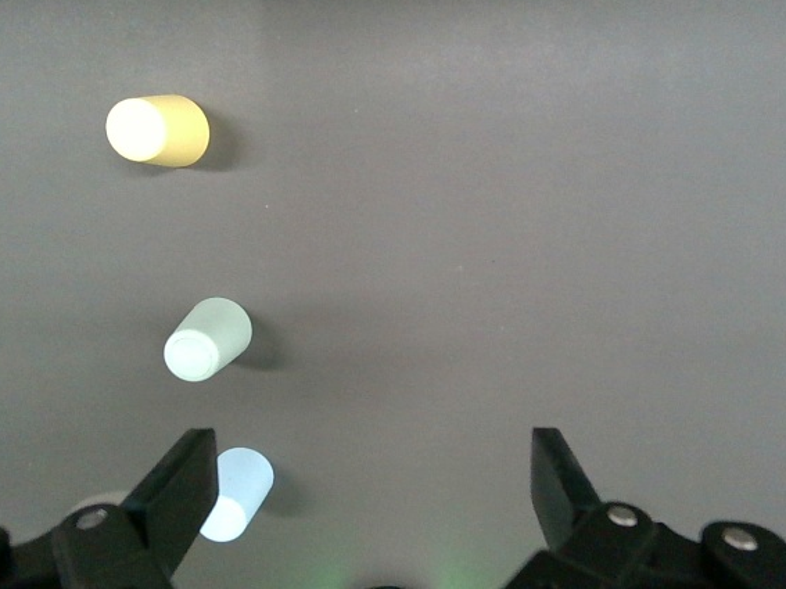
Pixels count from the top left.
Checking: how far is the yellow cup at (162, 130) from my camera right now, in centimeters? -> Depth: 49.4 cm.
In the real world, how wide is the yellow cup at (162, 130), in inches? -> Probably around 2.5 in.
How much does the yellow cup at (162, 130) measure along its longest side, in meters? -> It comes to about 0.100 m.
